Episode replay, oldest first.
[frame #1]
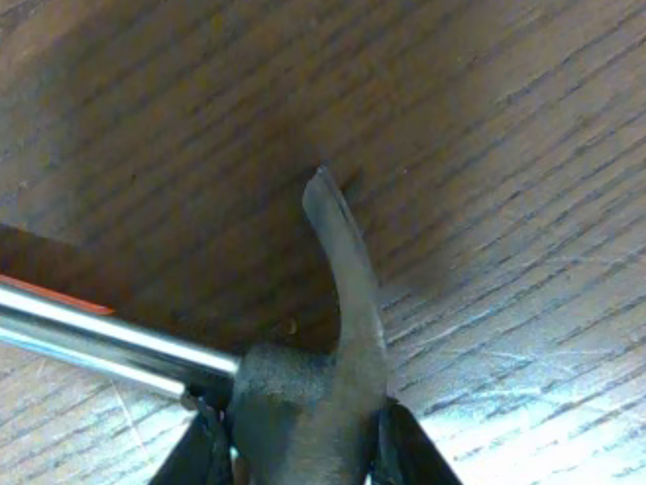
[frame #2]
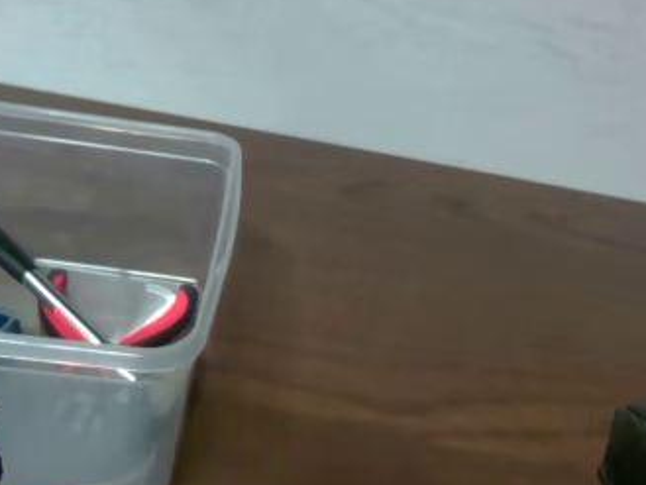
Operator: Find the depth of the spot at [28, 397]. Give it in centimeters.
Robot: It's 21.6 centimeters away.
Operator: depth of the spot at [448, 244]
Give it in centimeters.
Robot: Roughly 49.8 centimeters from the viewpoint.
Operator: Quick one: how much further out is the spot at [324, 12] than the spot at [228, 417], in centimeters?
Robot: By about 20.7 centimeters.
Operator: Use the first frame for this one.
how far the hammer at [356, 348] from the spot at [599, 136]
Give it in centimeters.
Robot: Roughly 4.7 centimeters.
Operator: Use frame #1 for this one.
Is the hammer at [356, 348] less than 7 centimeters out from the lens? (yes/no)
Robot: no
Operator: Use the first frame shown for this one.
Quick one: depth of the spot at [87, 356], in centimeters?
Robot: About 9.9 centimeters.
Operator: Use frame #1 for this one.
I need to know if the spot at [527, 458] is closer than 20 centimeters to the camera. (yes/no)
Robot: yes
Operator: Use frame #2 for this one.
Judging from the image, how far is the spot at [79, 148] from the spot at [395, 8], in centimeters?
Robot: About 29.8 centimeters apart.
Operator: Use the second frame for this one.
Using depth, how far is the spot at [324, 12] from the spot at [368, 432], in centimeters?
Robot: Close to 34.9 centimeters.
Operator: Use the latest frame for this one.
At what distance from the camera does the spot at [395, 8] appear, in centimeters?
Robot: Maybe 51.7 centimeters.
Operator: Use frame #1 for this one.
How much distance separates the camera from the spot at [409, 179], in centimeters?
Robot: Maybe 9.6 centimeters.
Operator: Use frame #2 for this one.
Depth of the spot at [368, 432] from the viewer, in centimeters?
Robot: Depth: 32.5 centimeters.
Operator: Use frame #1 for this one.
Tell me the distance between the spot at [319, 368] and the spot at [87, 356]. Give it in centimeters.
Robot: 3.7 centimeters
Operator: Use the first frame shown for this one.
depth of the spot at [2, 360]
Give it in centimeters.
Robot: The camera is 10.5 centimeters from the spot at [2, 360].
